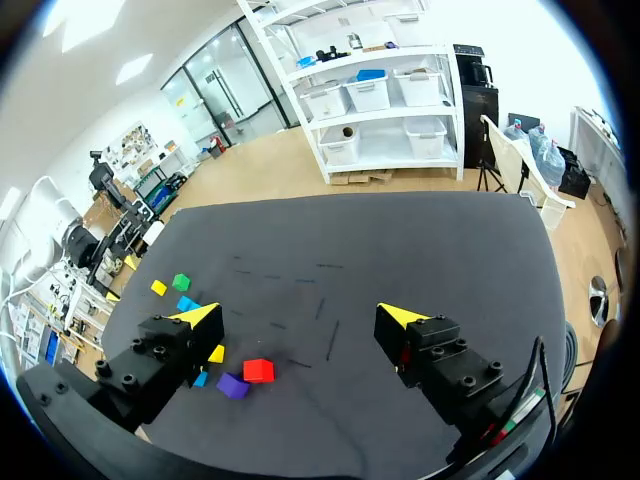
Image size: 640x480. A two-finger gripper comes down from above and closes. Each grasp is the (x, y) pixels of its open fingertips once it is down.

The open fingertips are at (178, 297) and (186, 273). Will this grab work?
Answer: Yes

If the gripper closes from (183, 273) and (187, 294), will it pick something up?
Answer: Yes

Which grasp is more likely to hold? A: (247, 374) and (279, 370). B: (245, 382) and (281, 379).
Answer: A

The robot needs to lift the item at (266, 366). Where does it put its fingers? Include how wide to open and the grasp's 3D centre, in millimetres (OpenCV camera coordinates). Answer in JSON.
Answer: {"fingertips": [[261, 357], [265, 387]], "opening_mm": 48, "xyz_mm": [-60, 197, 246]}

